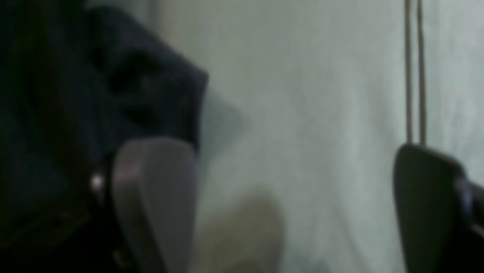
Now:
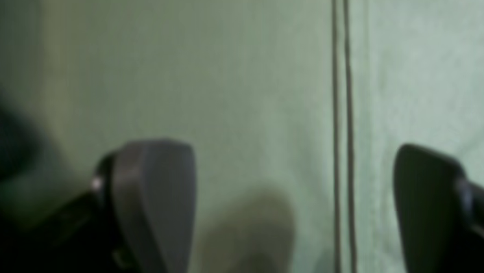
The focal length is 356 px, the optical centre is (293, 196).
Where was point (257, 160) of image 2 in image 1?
[338, 115]
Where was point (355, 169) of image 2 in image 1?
[427, 126]
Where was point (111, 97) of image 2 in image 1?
[208, 54]
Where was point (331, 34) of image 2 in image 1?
[404, 1]
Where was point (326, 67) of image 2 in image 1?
[399, 32]
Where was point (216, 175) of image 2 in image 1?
[301, 127]
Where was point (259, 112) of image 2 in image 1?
[340, 71]
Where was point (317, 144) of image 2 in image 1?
[392, 103]
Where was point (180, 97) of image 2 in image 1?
[268, 56]
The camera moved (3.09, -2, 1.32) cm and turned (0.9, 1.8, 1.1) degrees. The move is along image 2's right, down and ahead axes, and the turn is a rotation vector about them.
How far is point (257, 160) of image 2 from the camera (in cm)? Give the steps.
Same point in image 1: (338, 115)
Lens distortion: small
With the camera's turn undone = (338, 115) rotated by (-0.9, -1.8, -1.1) degrees = (325, 120)
Disparity in x = 325 - 257 = 68 px
Pixels from centre = 325 - 293 = 32 px
Depth = (focal length * move right - pixels from centre * move ahead) / disparity = (356 * 3.09 - 32 * 1.32) / 68 = (1100.04 - 42.24) / 68 = 1057.8 / 68 = 15.6 cm
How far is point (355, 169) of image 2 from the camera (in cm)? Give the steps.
Same point in image 1: (427, 126)
Lens distortion: small
With the camera's turn undone = (427, 126) rotated by (-0.9, -1.8, -1.1) degrees = (413, 130)
Disparity in x = 413 - 355 = 58 px
Pixels from centre = 413 - 293 = 120 px
Depth = (focal length * move right - pixels from centre * move ahead) / disparity = (356 * 3.09 - 120 * 1.32) / 58 = (1100.04 - 158.4) / 58 = 941.64 / 58 = 16.2 cm
